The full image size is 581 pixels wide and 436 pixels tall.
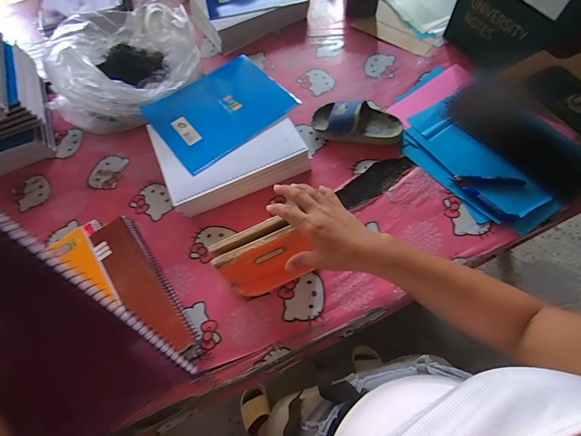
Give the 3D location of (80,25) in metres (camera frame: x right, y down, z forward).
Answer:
(-0.431, -0.393, 0.625)

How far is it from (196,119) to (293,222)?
0.349m

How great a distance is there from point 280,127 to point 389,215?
9.97 inches

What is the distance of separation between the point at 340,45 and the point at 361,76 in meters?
0.112

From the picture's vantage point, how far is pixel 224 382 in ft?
1.452

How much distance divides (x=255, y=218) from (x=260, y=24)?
0.524 metres

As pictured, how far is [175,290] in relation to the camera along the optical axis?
0.503 m

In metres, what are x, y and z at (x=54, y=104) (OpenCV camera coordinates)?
(-0.518, -0.249, 0.668)

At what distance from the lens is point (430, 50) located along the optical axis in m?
0.719

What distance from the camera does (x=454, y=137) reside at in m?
0.589

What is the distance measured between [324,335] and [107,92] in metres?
0.584

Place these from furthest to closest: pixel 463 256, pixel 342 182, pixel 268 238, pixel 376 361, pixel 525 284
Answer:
pixel 525 284, pixel 376 361, pixel 342 182, pixel 463 256, pixel 268 238

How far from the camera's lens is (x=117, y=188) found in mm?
605

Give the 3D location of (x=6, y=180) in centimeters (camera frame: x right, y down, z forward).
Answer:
(-57.7, -7.6, 61.9)

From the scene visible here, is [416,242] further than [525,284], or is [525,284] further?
[525,284]

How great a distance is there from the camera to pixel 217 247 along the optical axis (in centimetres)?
42.2

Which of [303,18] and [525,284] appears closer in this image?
[303,18]

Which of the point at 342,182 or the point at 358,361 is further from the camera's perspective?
the point at 358,361

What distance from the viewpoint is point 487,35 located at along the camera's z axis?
2.082 ft

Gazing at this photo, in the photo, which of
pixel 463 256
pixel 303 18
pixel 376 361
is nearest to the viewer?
pixel 463 256

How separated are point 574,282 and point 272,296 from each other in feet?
4.840

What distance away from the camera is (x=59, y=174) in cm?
62.8

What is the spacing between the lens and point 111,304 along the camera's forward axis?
0.227m
